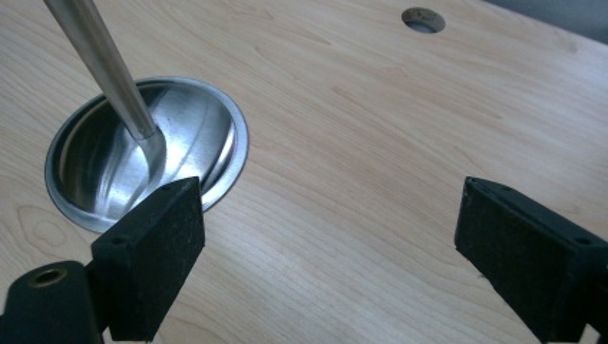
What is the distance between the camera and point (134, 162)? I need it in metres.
Around 0.232 metres.
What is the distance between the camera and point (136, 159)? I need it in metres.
Around 0.233 metres.
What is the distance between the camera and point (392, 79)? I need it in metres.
Around 0.295 metres.
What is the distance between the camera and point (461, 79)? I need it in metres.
Around 0.300 metres.
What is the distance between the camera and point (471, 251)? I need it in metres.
Around 0.091 metres.
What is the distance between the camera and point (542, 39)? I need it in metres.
Around 0.343 metres.
